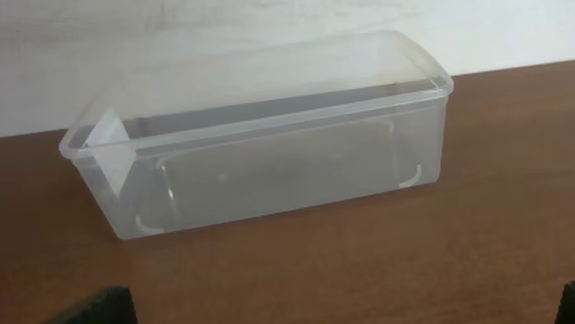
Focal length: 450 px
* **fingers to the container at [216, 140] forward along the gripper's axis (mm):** 233
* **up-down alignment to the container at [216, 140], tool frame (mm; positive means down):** 70
